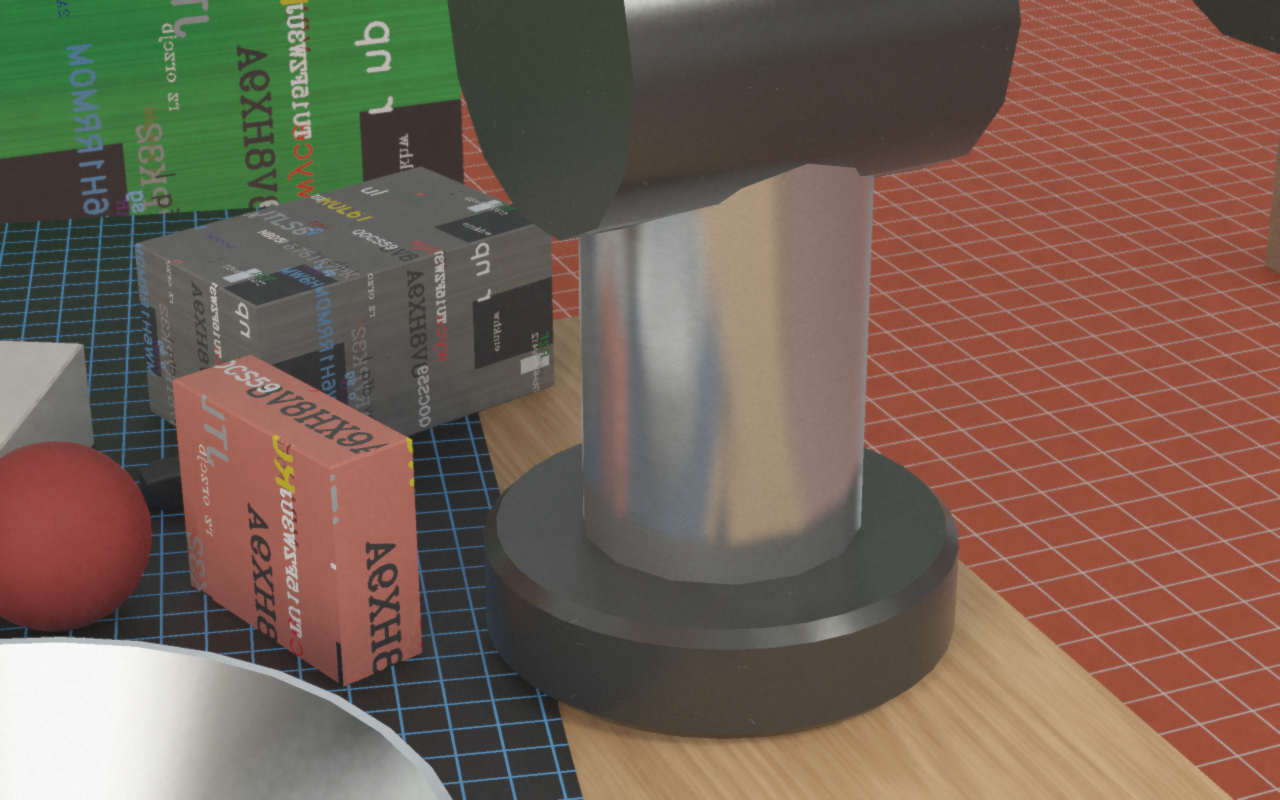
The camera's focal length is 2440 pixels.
What's the as-the-crow-flies distance from the box at 300,516 to the ball at 68,536?
(1) 2.7 inches (2) 1.8 inches
(1)
Measure pixel 902,131 to pixel 126,457, straight line.
(1) 38.9 inches (2) 13.0 inches (3) 27.0 inches (4) 18.7 inches
(2)
How much is the distance from pixel 354,589 to pixel 1130,295?
(1) 119.5 inches (2) 78.3 inches
(2)
What's the range from the camera to pixel 1130,295?
(1) 101.7 inches (2) 147.8 inches
(1)
Which has the lower depth value, pixel 881,212 or the ball at 68,536?
(1) the ball at 68,536 (2) pixel 881,212
(1)
